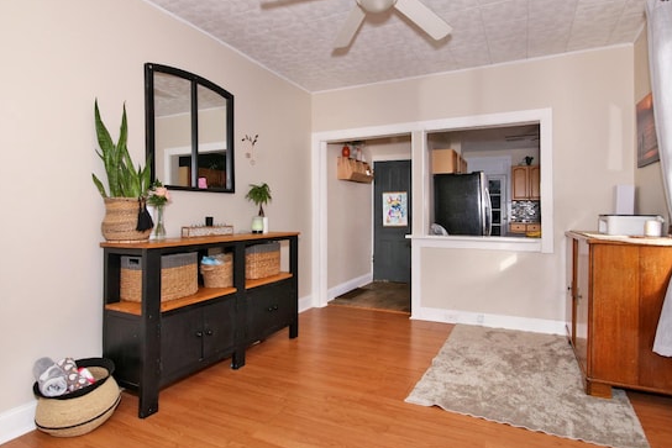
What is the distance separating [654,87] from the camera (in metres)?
2.10

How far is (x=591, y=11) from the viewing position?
2.51 meters

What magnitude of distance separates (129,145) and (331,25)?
67.3 inches

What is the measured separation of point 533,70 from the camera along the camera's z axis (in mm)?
3328

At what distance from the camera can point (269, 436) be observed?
73.7 inches

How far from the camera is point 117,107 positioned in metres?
2.33

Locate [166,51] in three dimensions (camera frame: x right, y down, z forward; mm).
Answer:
(-1231, -1260, 2639)

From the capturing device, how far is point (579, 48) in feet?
10.2

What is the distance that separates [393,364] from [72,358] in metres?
2.04

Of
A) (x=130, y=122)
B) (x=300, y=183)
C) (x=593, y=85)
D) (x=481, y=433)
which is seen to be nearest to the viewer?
(x=481, y=433)

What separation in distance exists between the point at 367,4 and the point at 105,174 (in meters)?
1.85

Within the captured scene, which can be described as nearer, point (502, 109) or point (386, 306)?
point (502, 109)

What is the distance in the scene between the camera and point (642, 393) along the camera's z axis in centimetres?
223

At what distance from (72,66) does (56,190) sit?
73 cm

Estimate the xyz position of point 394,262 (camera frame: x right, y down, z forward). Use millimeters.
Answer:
(974, 624, 5946)

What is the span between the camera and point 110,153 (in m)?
2.17

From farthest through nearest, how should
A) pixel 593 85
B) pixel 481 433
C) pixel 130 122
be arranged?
pixel 593 85 → pixel 130 122 → pixel 481 433

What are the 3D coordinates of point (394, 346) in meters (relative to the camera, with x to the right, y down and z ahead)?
(0.50, 1.04, 3.09)

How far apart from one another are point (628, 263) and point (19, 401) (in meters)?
3.37

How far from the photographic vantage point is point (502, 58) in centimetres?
333

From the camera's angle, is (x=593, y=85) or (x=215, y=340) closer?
(x=215, y=340)

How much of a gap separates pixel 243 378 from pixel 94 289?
1099mm
